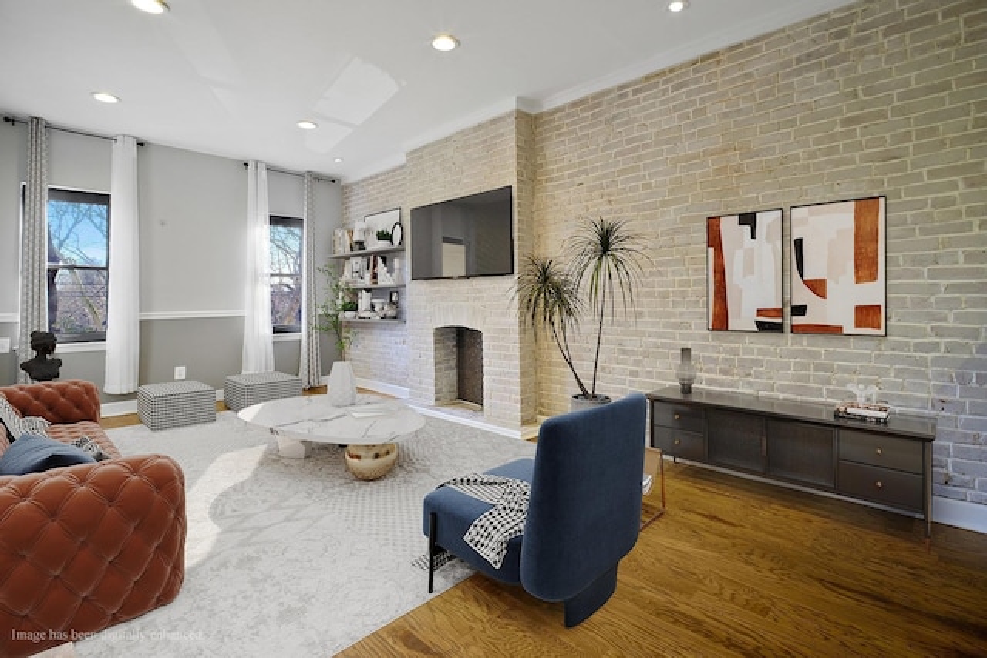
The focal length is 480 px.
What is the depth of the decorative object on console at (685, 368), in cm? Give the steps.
Opposite edges: (689, 347), (684, 395)
Real span ≈ 33.3 cm
Span in the image = sqrt((689 - 684)^2 + (395 - 347)^2) = 48 px
Distance = focal length * real span / span in the image = 480 * 33.3 / 48 = 333.0 cm
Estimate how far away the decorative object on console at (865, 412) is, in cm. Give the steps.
Opposite edges: (836, 408), (889, 415)
Real span ≈ 29.4 cm
Span in the image = sqrt((889 - 836)^2 + (415 - 408)^2) = 53 px
Distance = focal length * real span / span in the image = 480 * 29.4 / 53 = 266.3 cm
